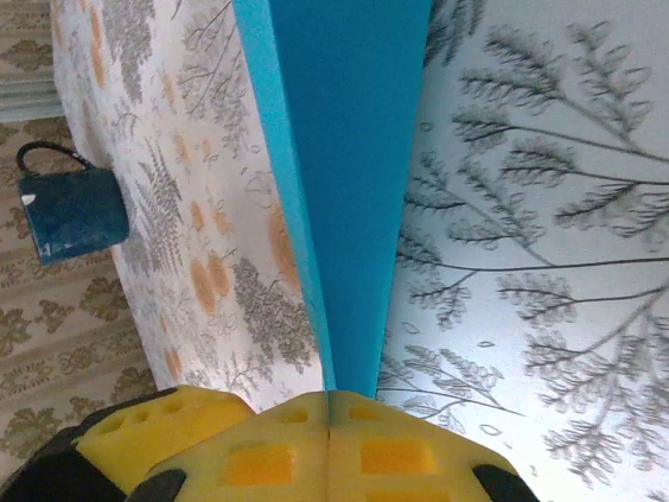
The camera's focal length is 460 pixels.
1. Find the depth of the surface at (82,444).
163 millimetres
2. Depth reading at the surface at (429,321)?
142 millimetres
3. Hey, which is nearer the camera, the surface at (393,11) or the surface at (144,194)?
the surface at (393,11)
4. Which is closer: the surface at (349,342), the surface at (635,91)?
the surface at (635,91)
5. Is the surface at (456,245) more distant from the camera than 200 millimetres? Reply YES or NO.
NO
6. How far apart, point to point, are the surface at (82,444) and the surface at (456,245)?
147 millimetres
